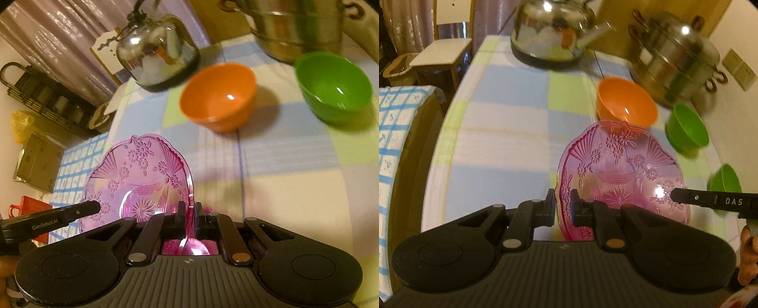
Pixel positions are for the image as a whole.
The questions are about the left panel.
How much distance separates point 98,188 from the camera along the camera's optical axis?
209 mm

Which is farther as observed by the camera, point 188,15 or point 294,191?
point 188,15

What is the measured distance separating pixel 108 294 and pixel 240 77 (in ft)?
1.158

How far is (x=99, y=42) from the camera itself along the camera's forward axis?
1122 mm

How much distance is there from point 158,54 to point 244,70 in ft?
0.784

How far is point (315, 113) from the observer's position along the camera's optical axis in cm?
24.3

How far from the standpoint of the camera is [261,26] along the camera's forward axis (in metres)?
0.280

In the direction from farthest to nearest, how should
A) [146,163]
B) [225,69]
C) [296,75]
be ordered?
[225,69]
[296,75]
[146,163]

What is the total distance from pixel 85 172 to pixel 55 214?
3.292ft

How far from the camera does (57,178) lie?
122.4cm

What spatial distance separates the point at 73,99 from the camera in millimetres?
1790

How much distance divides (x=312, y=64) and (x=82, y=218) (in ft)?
1.477

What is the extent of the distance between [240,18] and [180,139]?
17.97 inches

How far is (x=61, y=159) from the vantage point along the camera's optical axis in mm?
1333

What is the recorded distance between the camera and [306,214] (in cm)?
20.5

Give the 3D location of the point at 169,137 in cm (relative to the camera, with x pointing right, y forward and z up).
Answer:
(-4.4, 39.3, 5.9)

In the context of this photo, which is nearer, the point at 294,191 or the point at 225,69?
the point at 294,191

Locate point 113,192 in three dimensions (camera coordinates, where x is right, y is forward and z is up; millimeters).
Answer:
(-98, 212, -37)

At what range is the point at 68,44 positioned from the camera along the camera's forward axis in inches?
43.66

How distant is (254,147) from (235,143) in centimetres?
3.7

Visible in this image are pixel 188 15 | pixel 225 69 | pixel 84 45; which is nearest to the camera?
pixel 225 69

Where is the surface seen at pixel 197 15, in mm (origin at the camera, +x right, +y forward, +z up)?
(26, 420, 478)

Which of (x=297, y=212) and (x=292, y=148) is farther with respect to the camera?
(x=292, y=148)
